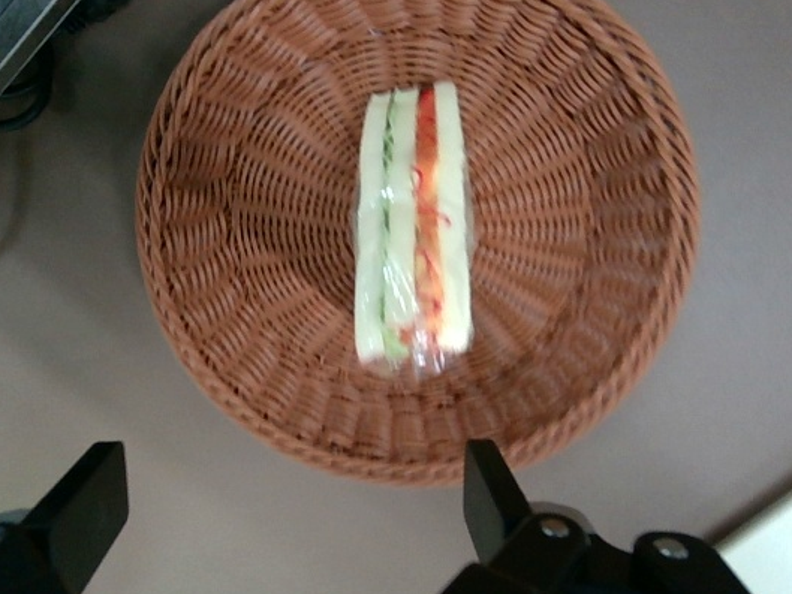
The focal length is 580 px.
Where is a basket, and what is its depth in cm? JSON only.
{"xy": [247, 391], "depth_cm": 34.4}
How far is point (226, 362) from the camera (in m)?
0.342
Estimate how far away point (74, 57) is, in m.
0.348
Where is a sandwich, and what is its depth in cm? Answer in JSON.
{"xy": [410, 234], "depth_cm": 26.1}
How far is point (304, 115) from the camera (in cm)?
33.2
